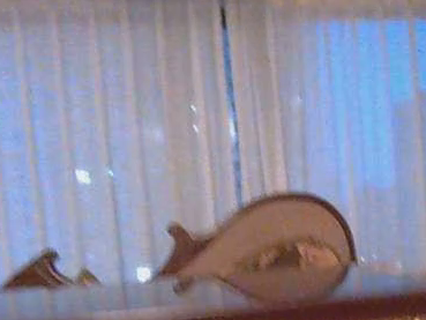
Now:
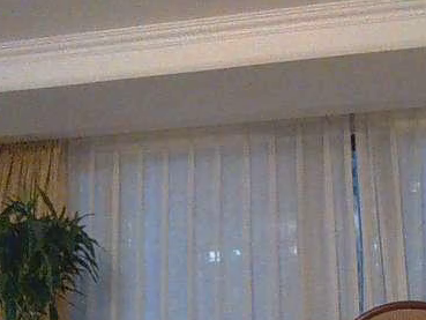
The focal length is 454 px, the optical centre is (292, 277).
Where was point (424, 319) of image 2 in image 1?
[306, 212]
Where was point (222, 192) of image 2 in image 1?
[64, 68]
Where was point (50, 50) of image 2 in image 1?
out of view
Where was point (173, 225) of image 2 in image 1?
[2, 109]
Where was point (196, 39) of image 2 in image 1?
out of view
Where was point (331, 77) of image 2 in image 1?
out of view
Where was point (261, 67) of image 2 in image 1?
out of view
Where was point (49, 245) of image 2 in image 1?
out of view
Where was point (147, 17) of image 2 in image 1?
out of view
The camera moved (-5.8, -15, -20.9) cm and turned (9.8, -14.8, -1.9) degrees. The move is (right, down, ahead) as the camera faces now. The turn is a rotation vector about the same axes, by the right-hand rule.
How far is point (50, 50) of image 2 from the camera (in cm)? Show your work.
Same point in image 1: out of view, so can't triangulate
Estimated depth: about 239.5 cm
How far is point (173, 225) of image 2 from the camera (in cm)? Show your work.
Same point in image 1: (2, 109)
Lens distortion: too large to triangulate
Estimated depth: about 317.0 cm
